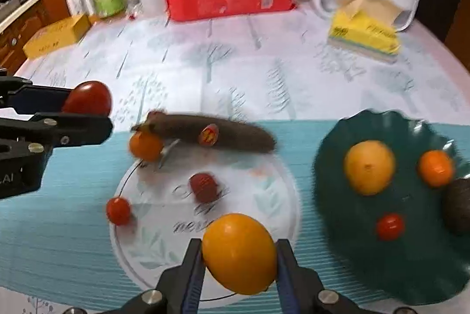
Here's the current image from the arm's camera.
If the orange at [238, 251] were nudged slightly to the right from the camera's view, would the orange at [238, 251] and the red tomato at [91, 98] end up further apart or closer together? Answer: further apart
If a sheet were pulled sideways across the picture so it covered the red tomato at [91, 98] before the large yellow-orange fruit at [369, 161], which side would it come from, right or left? Answer: left
Would the lens need a longer focus distance for the large yellow-orange fruit at [369, 161] than for the red tomato at [91, 98]? Answer: yes
If this photo were flipped vertically, top to bottom, would the large yellow-orange fruit at [369, 161] be on the left or right side of the orange at [238, 251]? Answer: right
If the camera focused exactly on the large yellow-orange fruit at [369, 161], would the red tomato at [91, 98] be blurred because it lies behind the focus or in front of the focus? Answer: in front of the focus
If you stood opposite the camera facing the lens, which side is the dark green wavy plate at [427, 265] on, left or right? Answer: left
